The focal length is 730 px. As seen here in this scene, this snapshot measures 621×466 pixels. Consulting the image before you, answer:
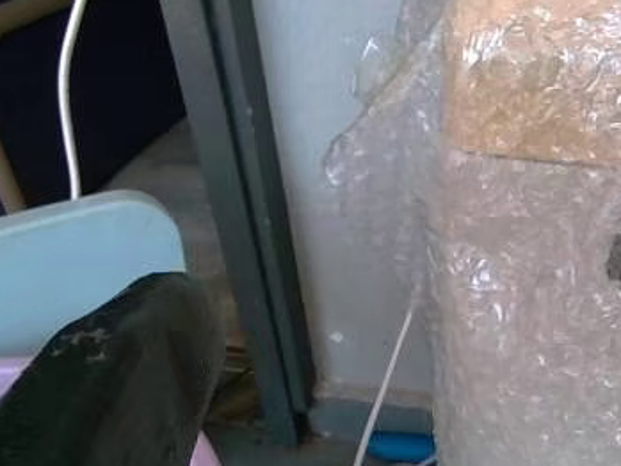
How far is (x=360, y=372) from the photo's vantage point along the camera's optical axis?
101.1cm

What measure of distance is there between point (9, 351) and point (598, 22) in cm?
44.5

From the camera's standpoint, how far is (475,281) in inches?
9.26

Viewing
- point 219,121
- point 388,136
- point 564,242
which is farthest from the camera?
point 219,121

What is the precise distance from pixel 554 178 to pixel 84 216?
370 mm

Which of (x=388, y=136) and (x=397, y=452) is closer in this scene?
(x=388, y=136)

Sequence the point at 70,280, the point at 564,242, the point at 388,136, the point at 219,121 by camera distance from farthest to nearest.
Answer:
the point at 219,121 → the point at 70,280 → the point at 388,136 → the point at 564,242

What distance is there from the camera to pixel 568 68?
7.47 inches

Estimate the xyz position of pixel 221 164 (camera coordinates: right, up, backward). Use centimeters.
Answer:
(-10.3, 8.0, -88.6)

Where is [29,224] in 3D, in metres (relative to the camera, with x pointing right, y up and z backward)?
(-0.179, 0.005, -0.495)

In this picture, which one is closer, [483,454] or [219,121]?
[483,454]

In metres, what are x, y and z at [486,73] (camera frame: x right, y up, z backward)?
(0.050, 0.045, -0.204)

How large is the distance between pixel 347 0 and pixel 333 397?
53.3 centimetres

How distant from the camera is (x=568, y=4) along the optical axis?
0.610 feet

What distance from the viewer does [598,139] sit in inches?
7.59

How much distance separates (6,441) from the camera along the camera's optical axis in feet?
0.213

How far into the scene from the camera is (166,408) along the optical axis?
83 millimetres

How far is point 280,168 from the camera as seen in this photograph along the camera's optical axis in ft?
2.960

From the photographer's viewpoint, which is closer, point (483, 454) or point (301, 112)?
point (483, 454)

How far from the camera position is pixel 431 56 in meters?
0.219

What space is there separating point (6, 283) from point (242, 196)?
0.420m

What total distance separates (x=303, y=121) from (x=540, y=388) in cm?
67.4

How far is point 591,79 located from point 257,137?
695mm
